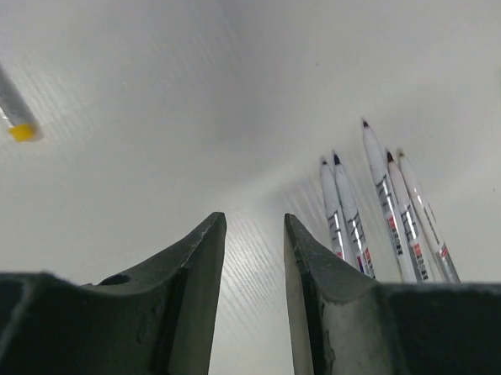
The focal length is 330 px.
Question: In a 180-degree rotated copy of this photo, is the gripper to the right of the white pen seen at x=435, y=240?
Answer: yes

Question: Seen from the camera, does reaching the yellow cap seen at x=22, y=132 from its right put the hand between the white pen seen at x=435, y=240 and the yellow cap seen at x=22, y=132?
Answer: yes

Question: With pixel x growing to the right, is the gripper's x-coordinate smaller or larger than the yellow cap seen at x=22, y=132's in the camera image?
Answer: larger

